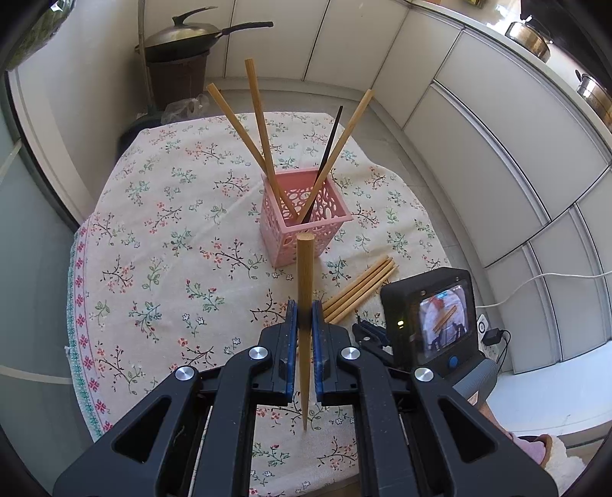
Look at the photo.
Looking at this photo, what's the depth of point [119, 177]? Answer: The depth is 0.301 meters.
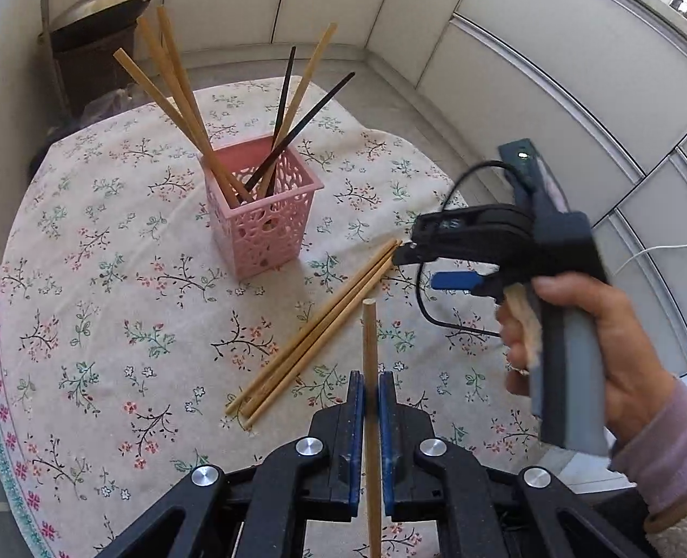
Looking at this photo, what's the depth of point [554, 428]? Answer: The depth is 0.142 meters.
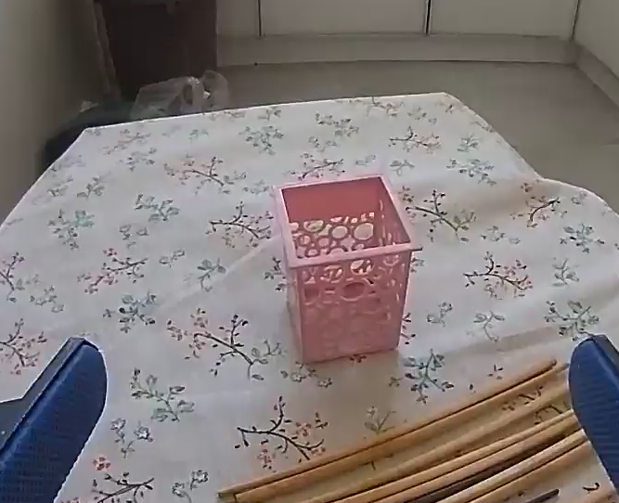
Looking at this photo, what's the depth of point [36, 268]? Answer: The depth is 0.459 meters.
